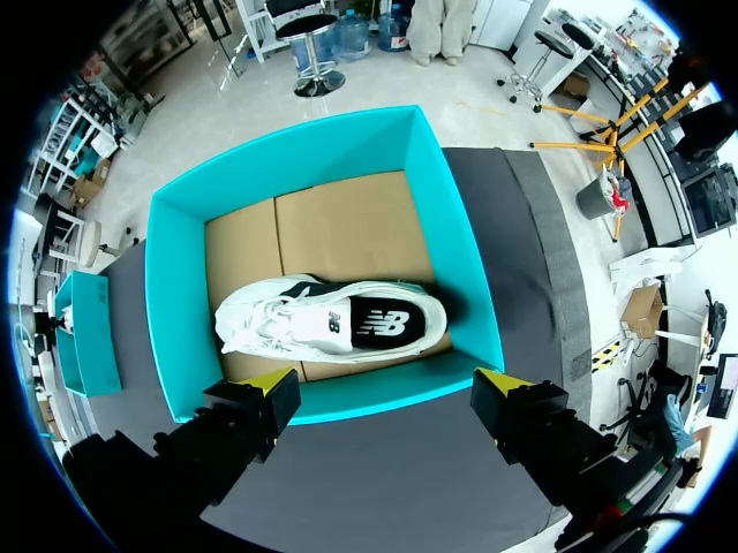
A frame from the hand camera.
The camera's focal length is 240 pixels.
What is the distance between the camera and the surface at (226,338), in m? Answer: About 0.256 metres
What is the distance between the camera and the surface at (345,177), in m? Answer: About 0.342 metres
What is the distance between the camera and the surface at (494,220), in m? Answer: About 0.357 metres
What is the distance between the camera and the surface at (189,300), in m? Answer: About 0.265 metres
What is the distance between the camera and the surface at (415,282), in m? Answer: About 0.333 metres
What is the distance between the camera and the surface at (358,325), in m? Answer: About 0.276 metres
